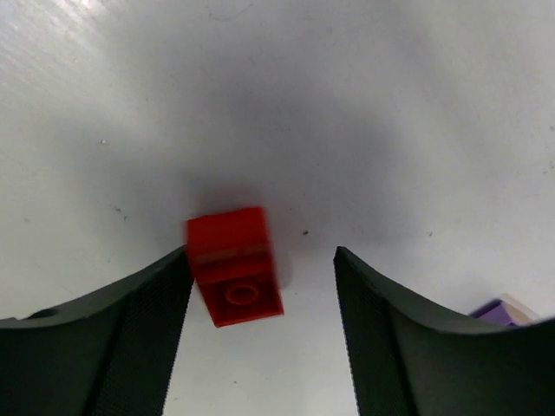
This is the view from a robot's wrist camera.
Edge to edge, the red brick spans 31 millimetres.
A string stretched from the white worktop located at x=390, y=104 to the red brick located at x=235, y=264 would measure 79 millimetres.
